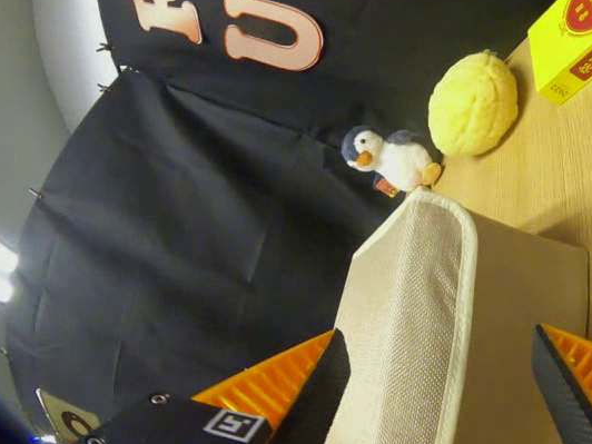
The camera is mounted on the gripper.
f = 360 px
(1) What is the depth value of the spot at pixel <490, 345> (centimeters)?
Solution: 18.3 centimeters
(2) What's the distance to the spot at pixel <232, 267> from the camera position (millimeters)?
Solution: 1152 millimeters
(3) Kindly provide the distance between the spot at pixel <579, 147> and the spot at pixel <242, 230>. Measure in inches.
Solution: 40.8 inches
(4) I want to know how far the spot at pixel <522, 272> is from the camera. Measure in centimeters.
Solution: 20.9 centimeters
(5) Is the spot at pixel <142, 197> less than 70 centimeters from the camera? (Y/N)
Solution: N
